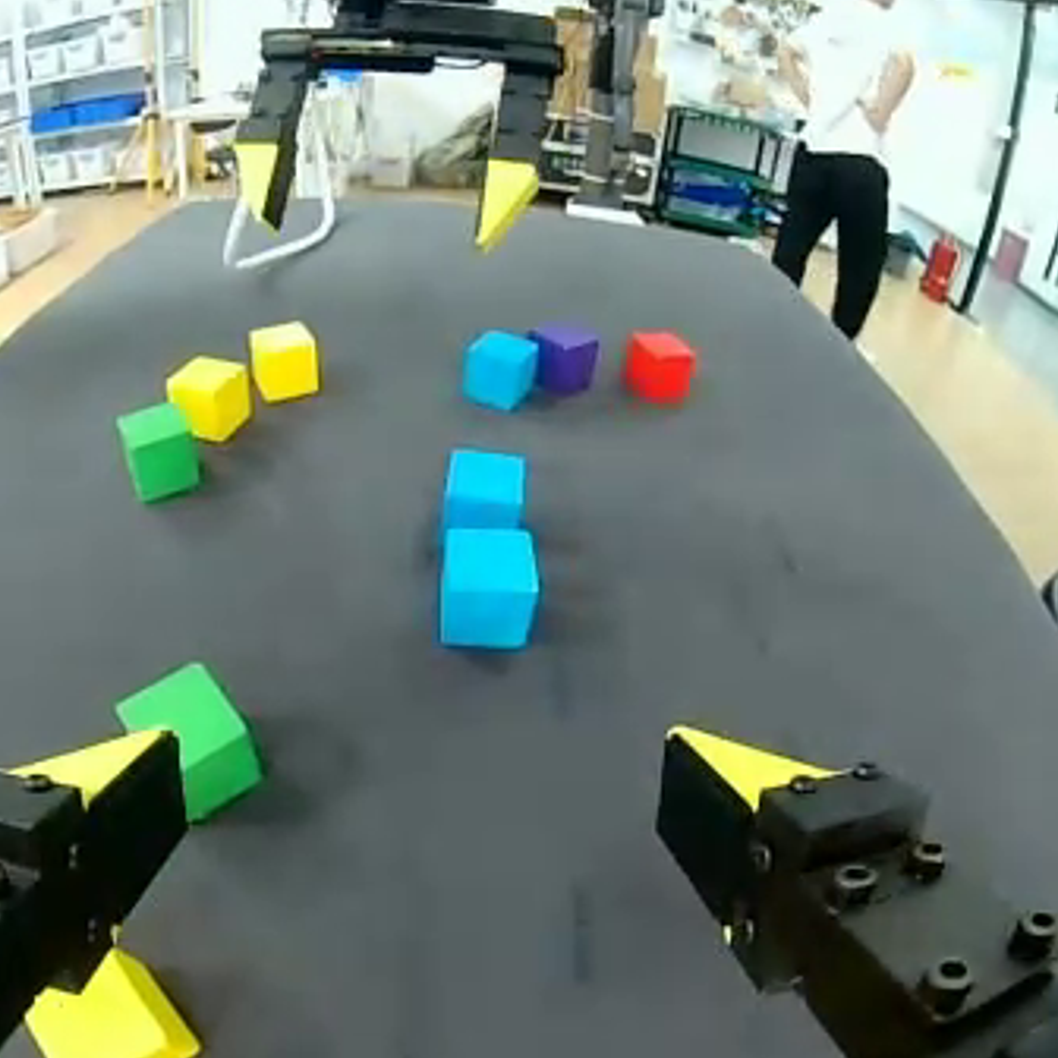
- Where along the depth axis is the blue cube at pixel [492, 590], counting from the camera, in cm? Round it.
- 22cm
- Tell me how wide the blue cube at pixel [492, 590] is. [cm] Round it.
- 3cm
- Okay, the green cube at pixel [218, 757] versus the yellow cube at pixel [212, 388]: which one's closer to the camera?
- The green cube
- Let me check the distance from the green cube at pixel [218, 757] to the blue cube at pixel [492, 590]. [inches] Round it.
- 4in
